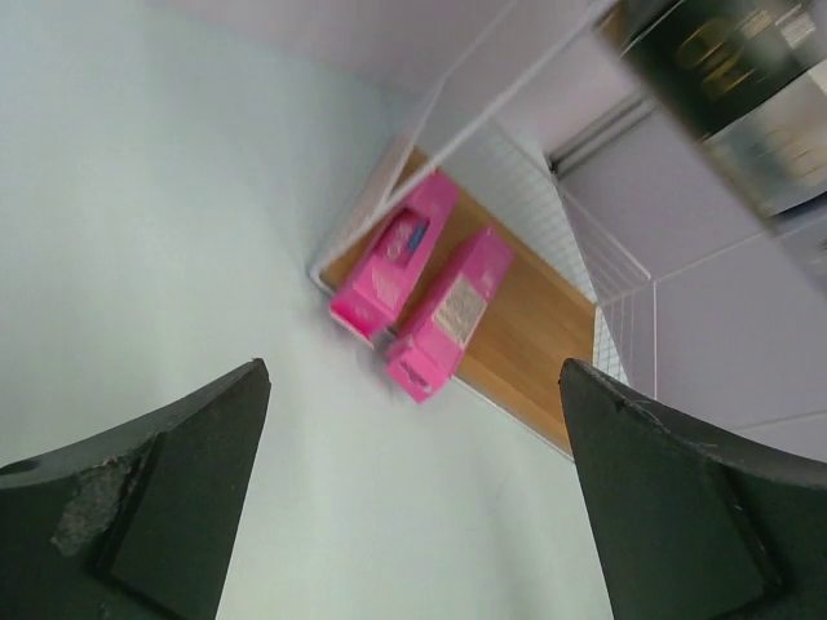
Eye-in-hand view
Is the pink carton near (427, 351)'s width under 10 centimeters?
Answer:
Yes.
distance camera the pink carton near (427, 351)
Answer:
34.2 centimeters.
